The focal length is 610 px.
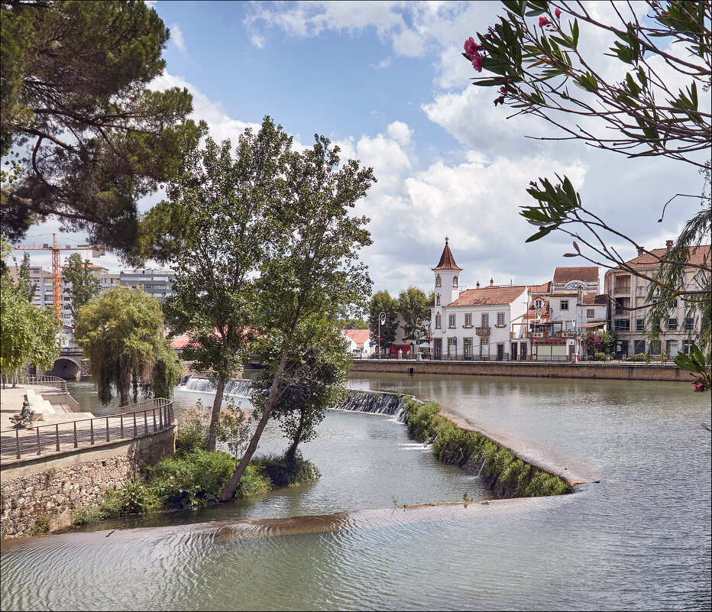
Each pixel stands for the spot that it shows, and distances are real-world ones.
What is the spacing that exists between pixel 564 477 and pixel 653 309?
781cm

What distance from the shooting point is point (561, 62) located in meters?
3.41

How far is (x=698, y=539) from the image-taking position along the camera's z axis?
10.9 m

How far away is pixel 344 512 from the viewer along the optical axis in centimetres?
1333

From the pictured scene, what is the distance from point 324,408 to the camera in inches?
726

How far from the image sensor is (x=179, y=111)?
14.0 metres

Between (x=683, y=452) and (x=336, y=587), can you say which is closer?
(x=336, y=587)

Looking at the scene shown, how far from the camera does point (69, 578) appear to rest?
9.45 meters

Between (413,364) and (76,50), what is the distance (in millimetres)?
52318

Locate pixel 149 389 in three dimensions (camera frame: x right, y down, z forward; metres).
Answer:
(-9.11, 3.67, 26.86)

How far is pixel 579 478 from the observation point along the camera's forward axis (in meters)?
14.1

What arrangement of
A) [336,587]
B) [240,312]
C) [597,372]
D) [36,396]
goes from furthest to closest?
[597,372] → [36,396] → [240,312] → [336,587]

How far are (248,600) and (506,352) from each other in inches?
2254

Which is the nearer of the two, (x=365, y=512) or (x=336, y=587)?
(x=336, y=587)

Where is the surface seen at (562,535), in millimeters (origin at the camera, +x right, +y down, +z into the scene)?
(3620, 4028, 10672)

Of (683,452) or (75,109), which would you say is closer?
(75,109)

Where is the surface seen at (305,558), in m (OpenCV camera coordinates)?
(-0.86, 4.28, 10.34)

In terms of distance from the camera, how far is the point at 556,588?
863 centimetres

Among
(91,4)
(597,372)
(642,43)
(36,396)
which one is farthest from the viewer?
(597,372)

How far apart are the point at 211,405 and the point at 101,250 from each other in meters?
23.9

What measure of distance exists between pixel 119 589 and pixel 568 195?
8897mm

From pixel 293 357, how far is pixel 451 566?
8.10 meters

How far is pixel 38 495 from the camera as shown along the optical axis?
12234 millimetres
